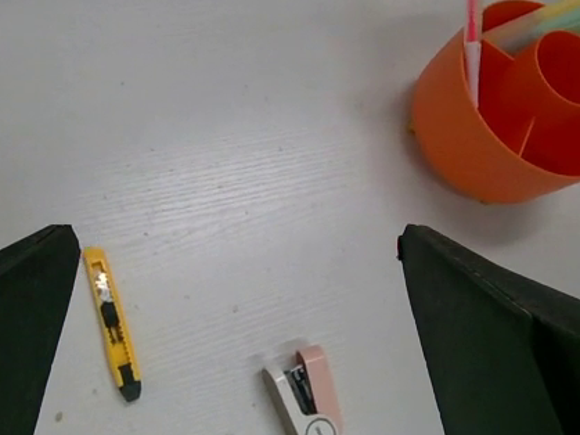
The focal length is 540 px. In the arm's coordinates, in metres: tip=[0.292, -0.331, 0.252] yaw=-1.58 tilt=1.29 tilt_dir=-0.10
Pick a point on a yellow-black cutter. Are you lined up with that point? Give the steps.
Yellow-black cutter: pixel (119, 345)
Going straight down, the gripper lands at: (156, 330)
Gap right in the picture ≈ -0.024 m
Gap up in the picture ≈ -0.010 m
Picture right, in the arm's axes = (cos(yaw), sin(yaw)) = (cos(-1.58), sin(-1.58)) = (-0.009, -1.000)
Picture up, in the arm's axes = (-sin(yaw), cos(yaw)) = (1.000, -0.009)
Move = gap right * picture right + gap up * picture up = -0.024 * (-0.009, -1.000) + (-0.010) * (1.000, -0.009) = (-0.010, 0.024) m
Target = tip + move = (0.292, -0.331) + (-0.010, 0.024) = (0.282, -0.307) m
Length of the move = sqrt((-0.010)^2 + 0.024^2) = 0.026 m
Lined up (within 0.02 m)? 0.026 >= 0.02, so no
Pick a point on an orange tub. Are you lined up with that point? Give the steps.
Orange tub: pixel (550, 126)
Going straight down, the gripper lands at: (156, 330)
Gap right in the picture ≈ 0.268 m
Gap up in the picture ≈ 0.139 m
Picture right, in the arm's axes = (cos(yaw), sin(yaw)) = (cos(-1.58), sin(-1.58)) = (-0.009, -1.000)
Picture up, in the arm's axes = (-sin(yaw), cos(yaw)) = (1.000, -0.009)
Move = gap right * picture right + gap up * picture up = 0.268 * (-0.009, -1.000) + 0.139 * (1.000, -0.009) = (0.137, -0.269) m
Target = tip + move = (0.292, -0.331) + (0.137, -0.269) = (0.429, -0.600) m
Length of the move = sqrt(0.137^2 + (-0.269)^2) = 0.302 m
Lined up (within 0.02 m)? 0.302 >= 0.02, so no
